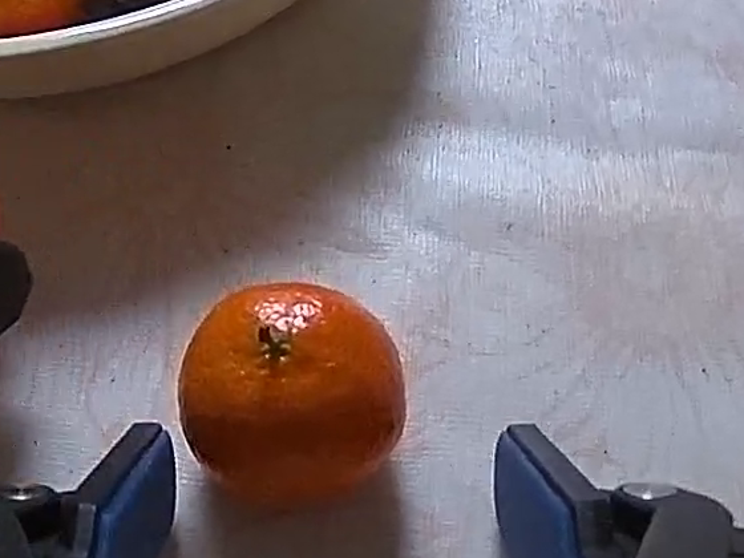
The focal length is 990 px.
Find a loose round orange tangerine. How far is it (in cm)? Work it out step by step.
Position in the image: (290, 395)
Edges: (177, 402), (404, 385)
Apparent size = √((404 - 177)² + (402 - 385)²) = 228 px
True size ≈ 3.6 cm
Depth = focal length · true size / apparent size = 990 · 3.6 / 228 = 15.6 cm
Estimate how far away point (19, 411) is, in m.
0.18
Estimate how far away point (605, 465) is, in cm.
16.9
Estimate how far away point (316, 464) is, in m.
0.15
